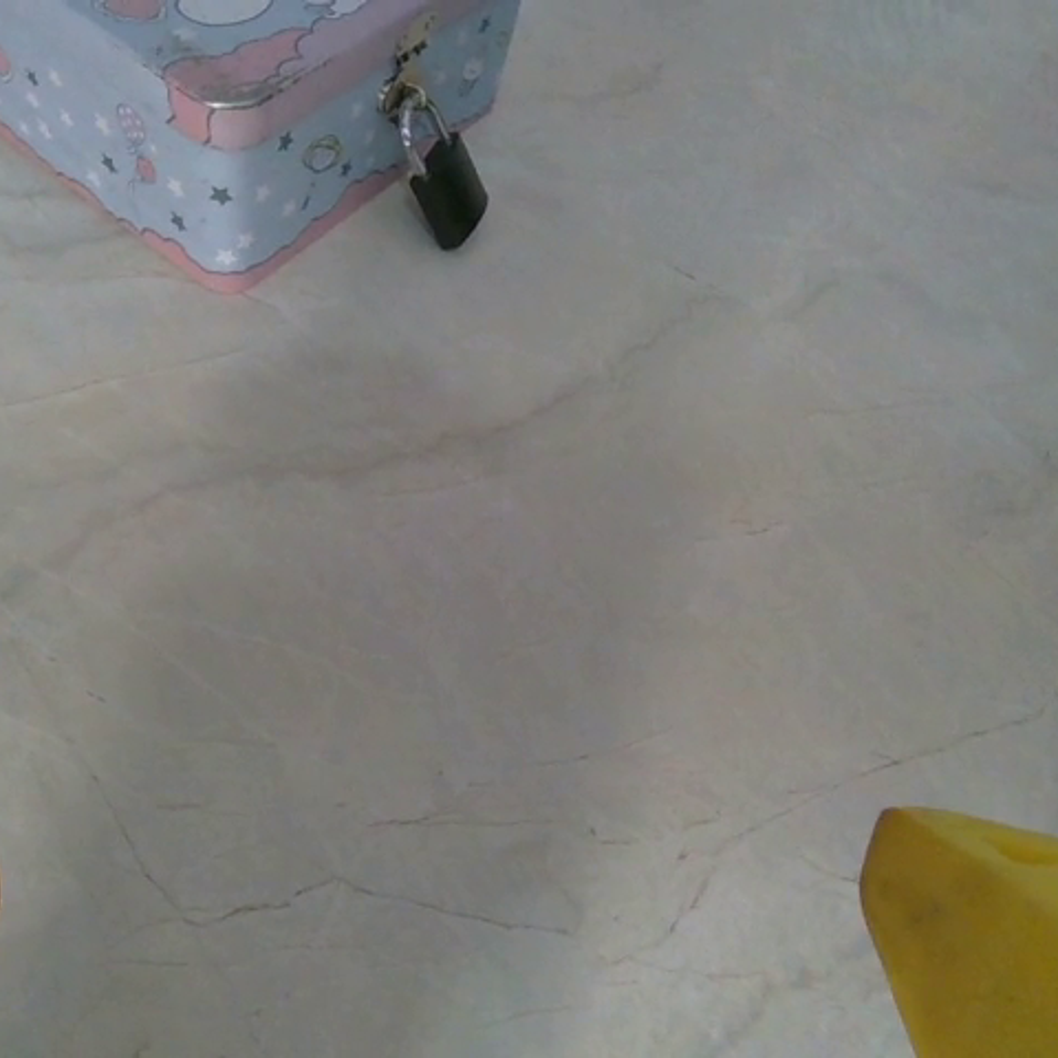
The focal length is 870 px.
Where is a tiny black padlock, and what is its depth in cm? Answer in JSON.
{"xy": [446, 186], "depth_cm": 30.6}
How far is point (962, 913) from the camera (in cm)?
7.8
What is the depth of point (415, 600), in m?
0.250
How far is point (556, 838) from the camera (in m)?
0.225
